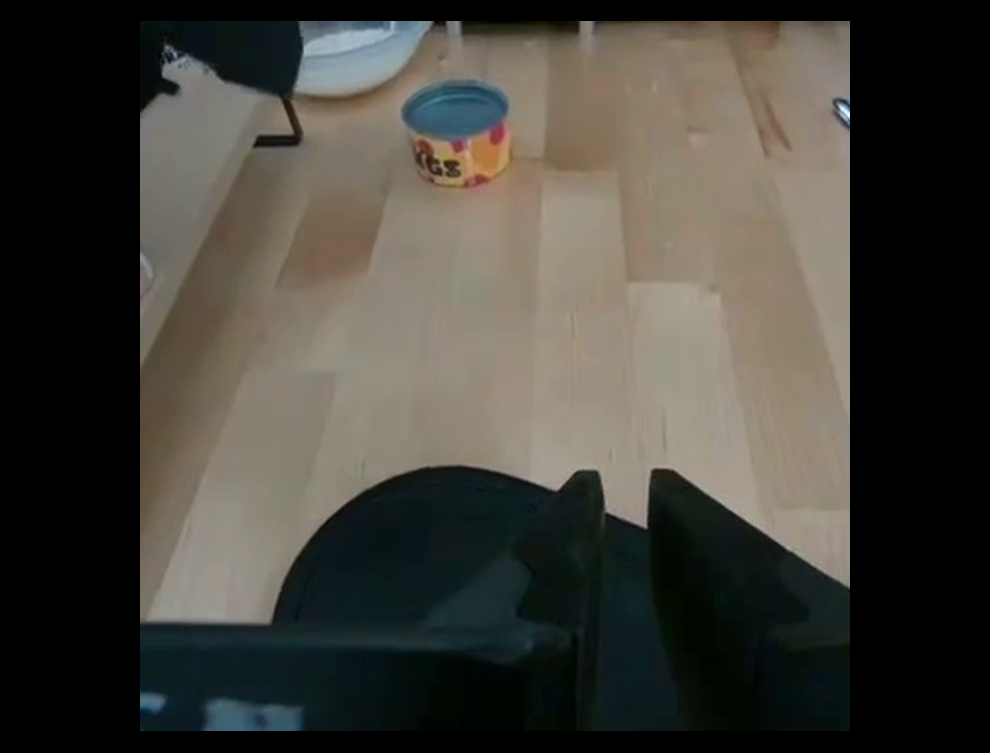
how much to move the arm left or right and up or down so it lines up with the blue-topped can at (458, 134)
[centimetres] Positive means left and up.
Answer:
+7.1, +6.5
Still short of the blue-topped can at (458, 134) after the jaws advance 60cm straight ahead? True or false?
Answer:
false
